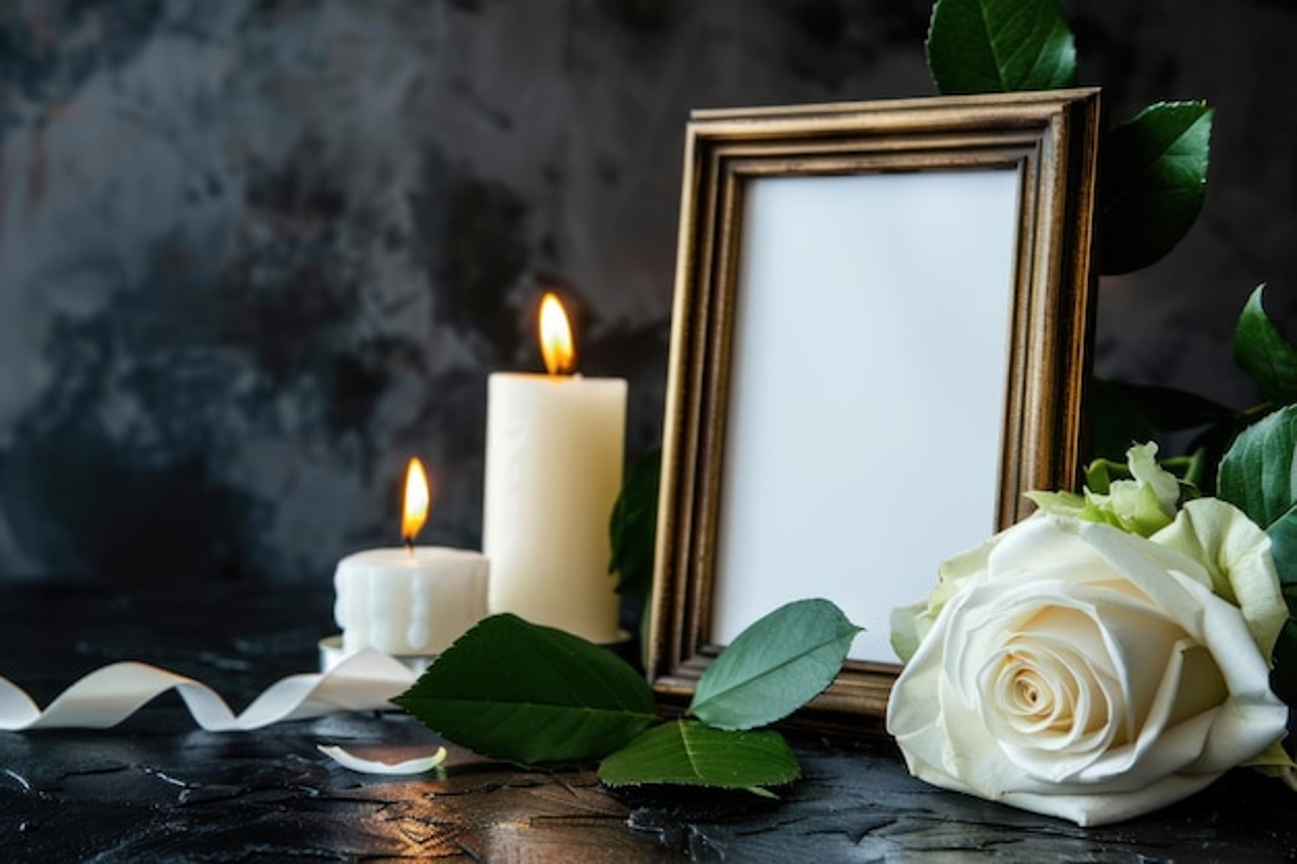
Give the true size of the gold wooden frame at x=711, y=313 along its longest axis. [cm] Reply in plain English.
Around 19.6 centimeters long.
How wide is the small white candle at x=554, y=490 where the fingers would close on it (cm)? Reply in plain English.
The small white candle at x=554, y=490: about 4.4 centimeters.
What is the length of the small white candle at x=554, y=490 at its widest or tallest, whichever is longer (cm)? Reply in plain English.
About 10.9 centimeters, I think.
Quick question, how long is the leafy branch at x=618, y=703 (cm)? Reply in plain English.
About 11.5 centimeters, I think.
